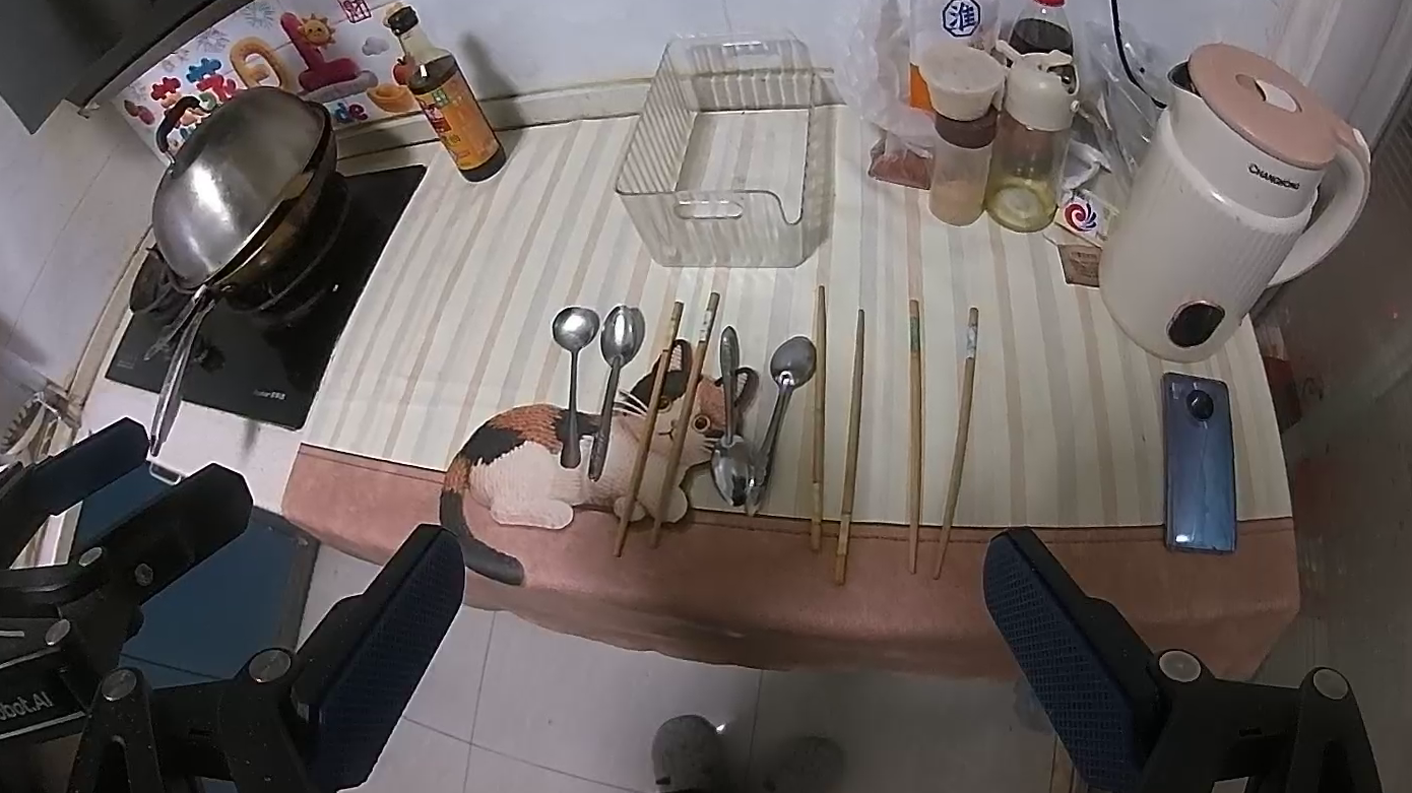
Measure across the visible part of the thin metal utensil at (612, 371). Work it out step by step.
True size ≈ 15.3 cm
Edge pixels: (588, 472), (629, 307)
Apparent size = √((629 - 588)² + (472 - 307)²) = 170 px
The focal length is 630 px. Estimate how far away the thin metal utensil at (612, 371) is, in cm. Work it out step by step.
Depth = focal length · true size / apparent size = 630 · 15.3 / 170 = 56.7 cm
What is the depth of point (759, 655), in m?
0.50
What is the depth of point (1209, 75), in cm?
29.7
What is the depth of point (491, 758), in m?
1.07
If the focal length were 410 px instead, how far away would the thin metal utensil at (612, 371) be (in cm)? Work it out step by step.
Depth = focal length · true size / apparent size = 410 · 15.3 / 170 = 36.9 cm
